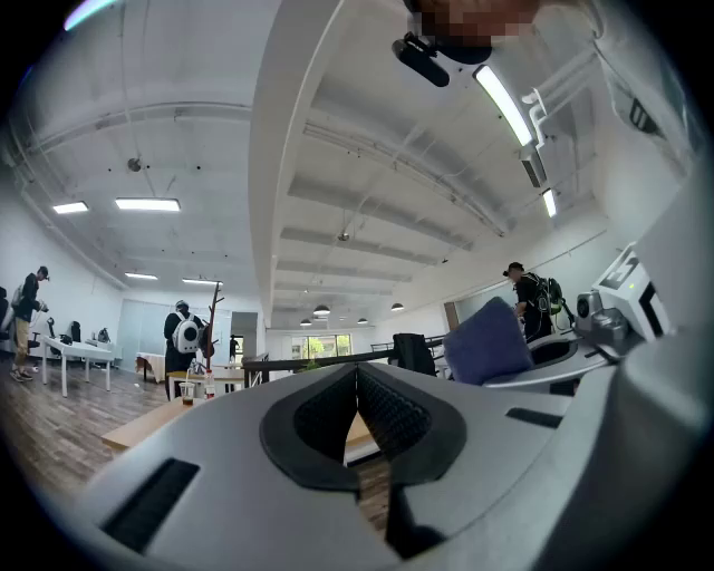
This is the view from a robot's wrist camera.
depth reading for the spot at pixel column 253, row 244 = 1.6 m
distance from camera to the spot at pixel column 464, row 239 = 4.8 m
farther of the spot at pixel column 256, row 219 and the spot at pixel column 365, row 195 = the spot at pixel column 365, row 195
the spot at pixel column 507, row 308 z-depth = 0.1 m
line length the spot at pixel column 484, row 253 to the spot at pixel column 256, row 219 = 6.3 m
the spot at pixel column 484, row 253 camera distance = 4.9 m
